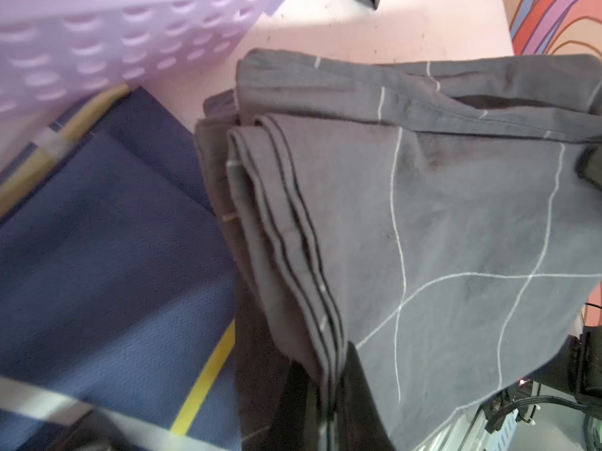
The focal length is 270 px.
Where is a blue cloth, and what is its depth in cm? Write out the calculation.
Location: (88, 305)
Endpoints: (23, 203), (197, 377)
Size in pixels = √((197 - 23)² + (377 - 203)²) = 246 px
Actual size ≈ 10.4 cm
Depth = focal length · actual size / size in pixels = 270 · 10.4 / 246 = 11.4 cm
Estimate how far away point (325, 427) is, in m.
0.066
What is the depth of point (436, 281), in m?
0.130
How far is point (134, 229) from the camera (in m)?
0.129
